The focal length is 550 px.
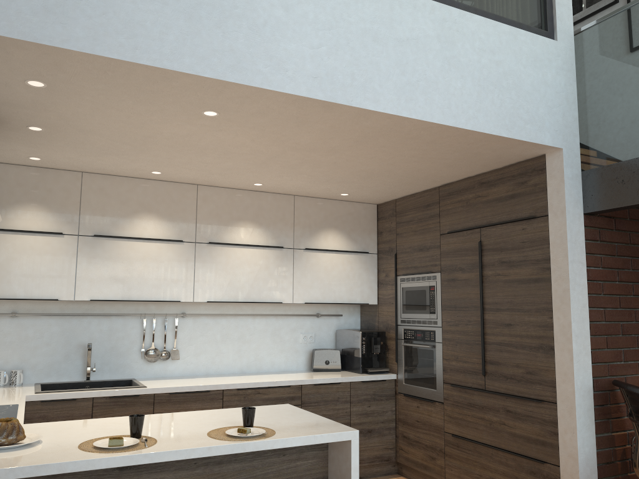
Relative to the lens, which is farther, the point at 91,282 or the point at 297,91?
the point at 91,282

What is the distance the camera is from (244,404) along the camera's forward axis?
4176 millimetres

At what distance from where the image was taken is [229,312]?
480 cm

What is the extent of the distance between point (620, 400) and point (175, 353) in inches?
128

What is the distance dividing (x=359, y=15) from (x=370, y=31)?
10cm

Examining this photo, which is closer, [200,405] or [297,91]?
[297,91]

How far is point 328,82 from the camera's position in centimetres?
268

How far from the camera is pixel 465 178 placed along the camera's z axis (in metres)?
4.19

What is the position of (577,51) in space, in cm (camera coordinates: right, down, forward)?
(168, -122, 360)

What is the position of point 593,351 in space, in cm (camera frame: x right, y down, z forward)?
(165, 68, 334)

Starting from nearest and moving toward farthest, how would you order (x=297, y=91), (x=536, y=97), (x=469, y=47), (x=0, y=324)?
(x=297, y=91) < (x=469, y=47) < (x=536, y=97) < (x=0, y=324)

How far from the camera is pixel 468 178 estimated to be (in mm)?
4156

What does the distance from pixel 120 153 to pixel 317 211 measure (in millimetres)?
1885

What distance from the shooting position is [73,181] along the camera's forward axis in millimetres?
4048

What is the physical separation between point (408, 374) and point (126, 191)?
3653 mm

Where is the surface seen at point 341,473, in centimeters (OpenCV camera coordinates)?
(10, 109, 259)

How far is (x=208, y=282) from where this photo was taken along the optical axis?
4421mm

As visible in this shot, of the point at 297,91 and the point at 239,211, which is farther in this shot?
the point at 239,211

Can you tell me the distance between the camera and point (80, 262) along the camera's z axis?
4.01m

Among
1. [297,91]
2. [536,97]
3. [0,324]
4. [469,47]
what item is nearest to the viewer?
[297,91]

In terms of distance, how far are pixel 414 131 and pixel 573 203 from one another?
1.14 meters

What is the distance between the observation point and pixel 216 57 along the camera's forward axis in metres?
2.43

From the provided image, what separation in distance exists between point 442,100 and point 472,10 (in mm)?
655
